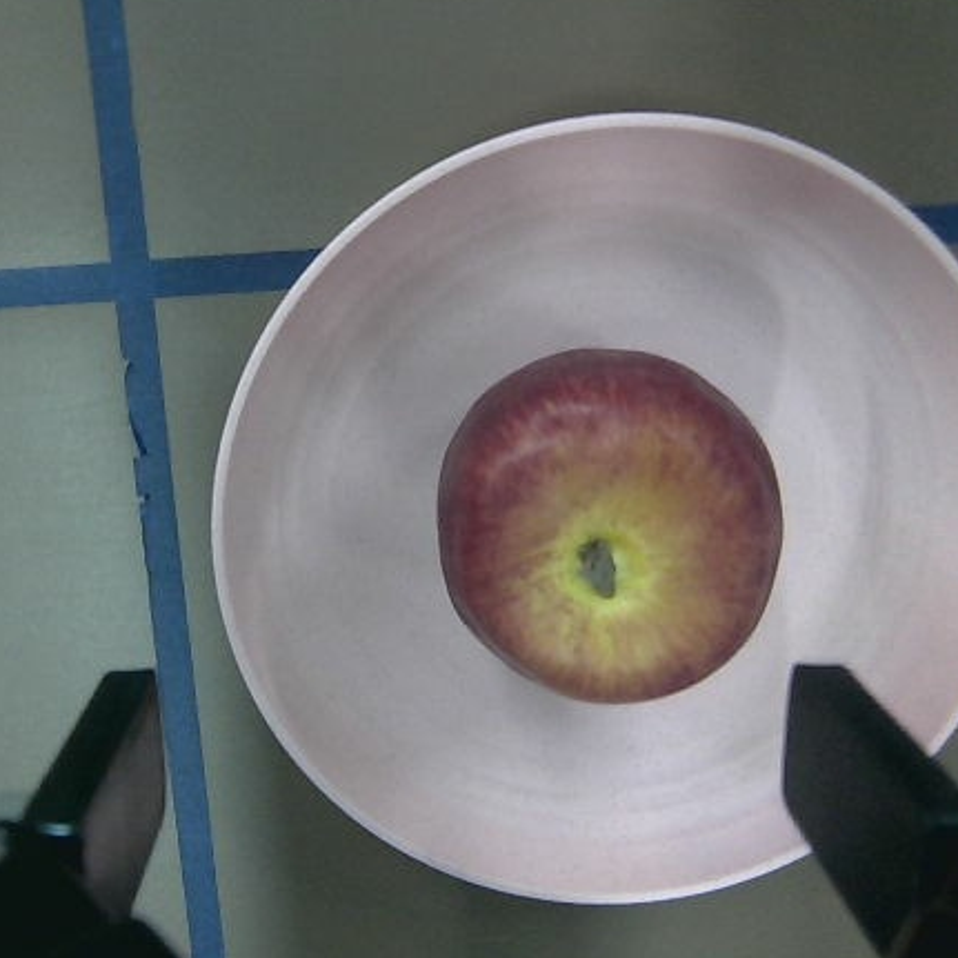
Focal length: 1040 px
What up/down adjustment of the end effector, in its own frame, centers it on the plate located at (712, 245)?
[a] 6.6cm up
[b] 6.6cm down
a
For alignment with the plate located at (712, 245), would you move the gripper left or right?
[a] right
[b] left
a
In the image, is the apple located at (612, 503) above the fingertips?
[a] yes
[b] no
a
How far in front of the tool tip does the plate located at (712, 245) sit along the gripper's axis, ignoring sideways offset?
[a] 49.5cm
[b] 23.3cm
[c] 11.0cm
c
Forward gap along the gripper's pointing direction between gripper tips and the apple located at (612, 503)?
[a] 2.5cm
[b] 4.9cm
b
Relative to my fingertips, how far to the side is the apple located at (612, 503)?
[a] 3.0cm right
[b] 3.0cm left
a
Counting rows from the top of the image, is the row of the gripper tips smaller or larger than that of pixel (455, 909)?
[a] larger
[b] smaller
b
